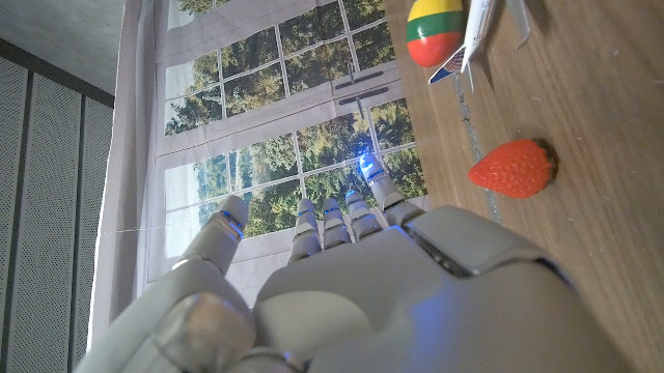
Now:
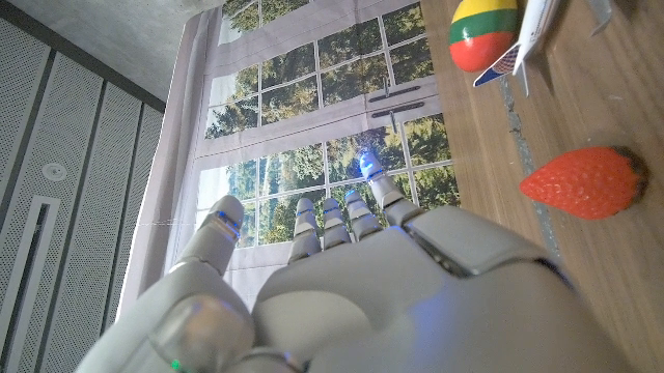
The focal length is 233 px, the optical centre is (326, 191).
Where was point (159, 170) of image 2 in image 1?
[116, 173]
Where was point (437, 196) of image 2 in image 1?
[404, 177]
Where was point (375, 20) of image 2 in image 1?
[335, 3]
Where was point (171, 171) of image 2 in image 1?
[131, 173]
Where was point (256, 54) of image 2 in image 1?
[213, 40]
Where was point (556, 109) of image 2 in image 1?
[496, 103]
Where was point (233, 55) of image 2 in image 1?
[187, 41]
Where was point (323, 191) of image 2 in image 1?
[297, 181]
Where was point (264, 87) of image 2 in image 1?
[225, 76]
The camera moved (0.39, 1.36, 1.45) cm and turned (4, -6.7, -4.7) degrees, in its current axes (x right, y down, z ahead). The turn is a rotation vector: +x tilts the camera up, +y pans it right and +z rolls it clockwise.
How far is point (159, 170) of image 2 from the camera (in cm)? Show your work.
Same point in image 1: (116, 173)
Lens distortion: small
With the camera's turn undone = (116, 173) rotated by (-4, 6.7, 4.7) degrees = (163, 176)
Shift in y = 176 - 170 = 6 px, too small to triangulate
Depth by eye ≈ 71.7 cm
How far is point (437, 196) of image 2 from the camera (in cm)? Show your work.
Same point in image 1: (404, 177)
Lens distortion: small
With the camera's turn undone = (404, 177) rotated by (-4, 6.7, 4.7) degrees = (436, 201)
Shift in y = 201 - 196 = 5 px, too small to triangulate
Depth by eye ≈ 49.1 cm
